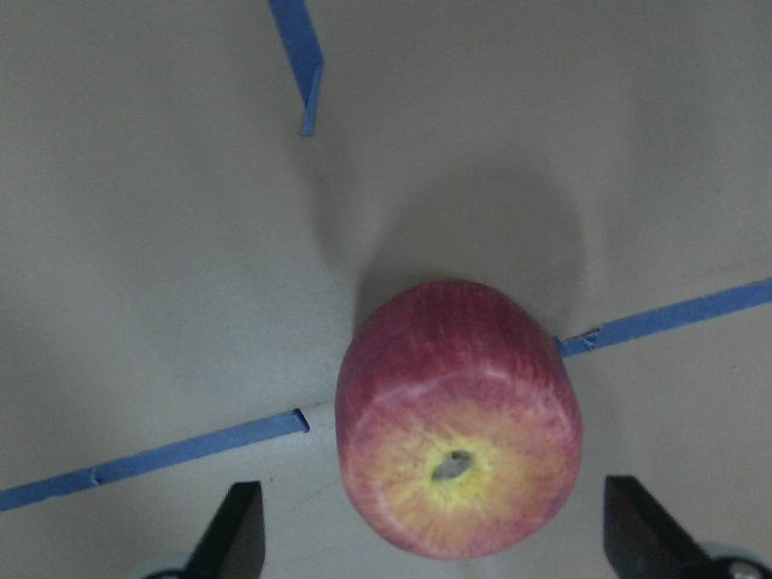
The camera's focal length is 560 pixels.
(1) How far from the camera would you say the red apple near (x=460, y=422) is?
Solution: 6 inches.
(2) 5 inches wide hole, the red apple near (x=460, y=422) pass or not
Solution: Yes.
